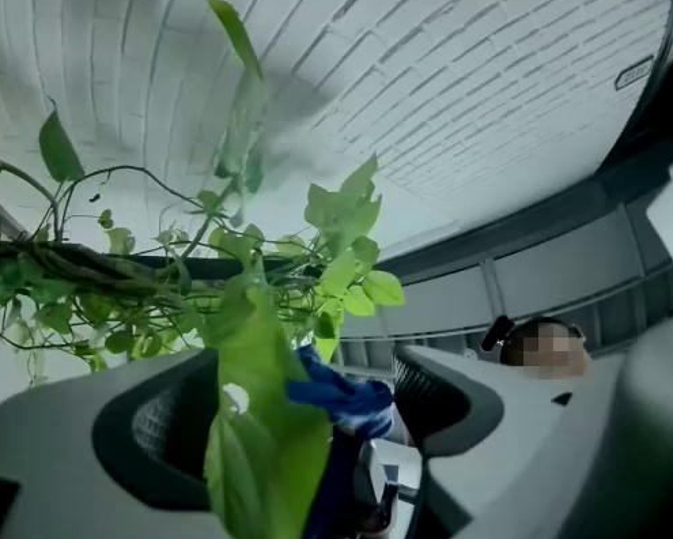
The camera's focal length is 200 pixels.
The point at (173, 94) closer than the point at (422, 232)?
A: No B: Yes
B: Yes
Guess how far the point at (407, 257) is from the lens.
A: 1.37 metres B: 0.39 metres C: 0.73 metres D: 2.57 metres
D: 2.57 metres
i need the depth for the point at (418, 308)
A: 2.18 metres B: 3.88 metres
A: 2.18 metres
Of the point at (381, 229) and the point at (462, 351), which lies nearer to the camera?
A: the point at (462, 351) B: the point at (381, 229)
B: the point at (381, 229)
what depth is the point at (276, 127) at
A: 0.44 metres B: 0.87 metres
A: 0.44 metres
